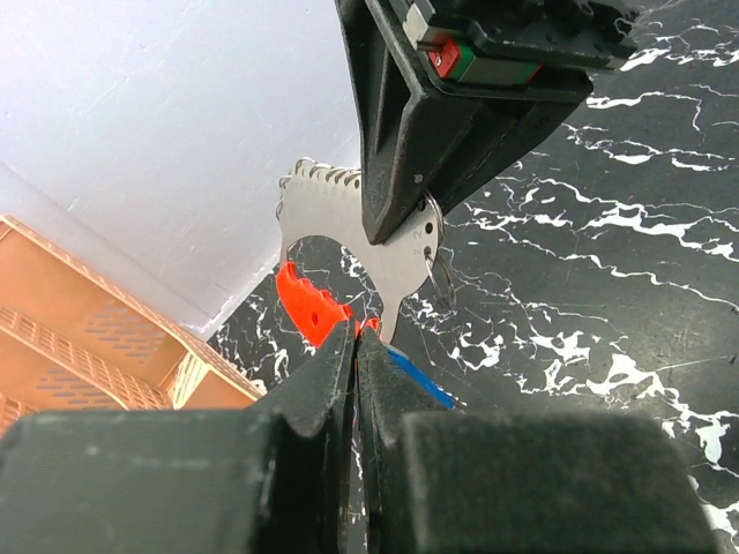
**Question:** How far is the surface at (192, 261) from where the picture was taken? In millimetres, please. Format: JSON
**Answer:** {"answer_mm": 625}

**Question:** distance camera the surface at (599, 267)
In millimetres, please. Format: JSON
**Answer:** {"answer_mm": 295}

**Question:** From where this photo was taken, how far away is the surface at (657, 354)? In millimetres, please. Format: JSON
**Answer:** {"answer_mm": 239}

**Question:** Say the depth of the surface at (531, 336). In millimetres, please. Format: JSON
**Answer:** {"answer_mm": 297}

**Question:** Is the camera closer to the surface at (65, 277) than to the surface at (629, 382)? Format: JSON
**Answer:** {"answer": false}

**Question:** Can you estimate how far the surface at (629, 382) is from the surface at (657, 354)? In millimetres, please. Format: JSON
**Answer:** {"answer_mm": 21}

